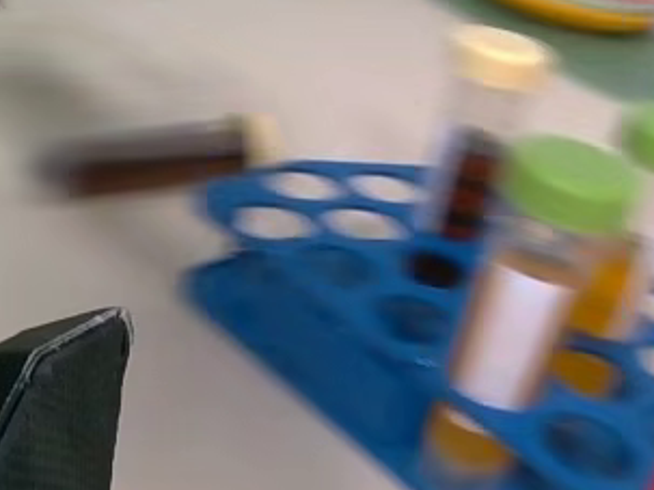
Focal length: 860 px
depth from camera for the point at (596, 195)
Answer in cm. 21.6 centimeters
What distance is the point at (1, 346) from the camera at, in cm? 8.1 centimeters
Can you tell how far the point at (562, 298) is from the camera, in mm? 230 millimeters
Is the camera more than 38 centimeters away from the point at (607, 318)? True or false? false
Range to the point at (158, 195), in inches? 15.8 inches
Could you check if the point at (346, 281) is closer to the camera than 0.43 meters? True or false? true
